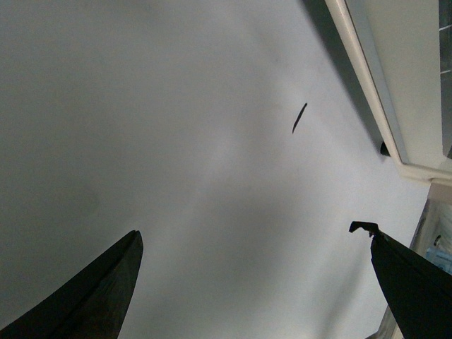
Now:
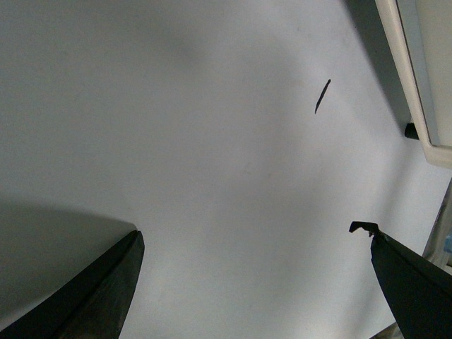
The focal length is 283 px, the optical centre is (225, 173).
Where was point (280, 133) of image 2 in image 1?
[260, 149]
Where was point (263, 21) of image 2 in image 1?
[245, 54]
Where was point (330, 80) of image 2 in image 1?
[306, 103]
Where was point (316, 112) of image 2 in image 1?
[293, 132]
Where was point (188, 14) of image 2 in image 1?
[181, 49]
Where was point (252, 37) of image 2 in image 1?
[235, 67]
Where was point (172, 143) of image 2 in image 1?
[163, 156]
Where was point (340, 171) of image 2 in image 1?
[318, 185]
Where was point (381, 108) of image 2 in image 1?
[356, 128]
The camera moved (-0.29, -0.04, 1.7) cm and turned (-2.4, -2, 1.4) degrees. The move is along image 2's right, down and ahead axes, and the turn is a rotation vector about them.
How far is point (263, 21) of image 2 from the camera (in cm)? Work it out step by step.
In image 1: (245, 54)
Lens distortion: small
Corrected for the turn = (245, 54) rotated by (2.4, 2, -1.4) degrees = (252, 39)
Disparity in y = 39 - 21 = 18 px
Pixels from centre = 39 - 173 = -134 px
Depth = (focal length * move down - pixels from centre * move ahead) / disparity = (283 * (-0.04) - (-134) * 1.7) / 18 = (-11.32 - (-227.8)) / 18 = 216.48 / 18 = 12.0 cm
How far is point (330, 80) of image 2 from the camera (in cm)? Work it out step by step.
In image 1: (306, 103)
Lens distortion: small
Corrected for the turn = (306, 103) rotated by (2.4, 2, -1.4) degrees = (316, 87)
Disparity in x = 316 - 330 = -14 px
Pixels from centre = 316 - 225 = 91 px
Depth = (focal length * move right - pixels from centre * move ahead) / disparity = (283 * (-0.29) - 91 * 1.7) / (-14) = (-82.07 - 154.7) / (-14) = -236.77 / (-14) = 16.9 cm
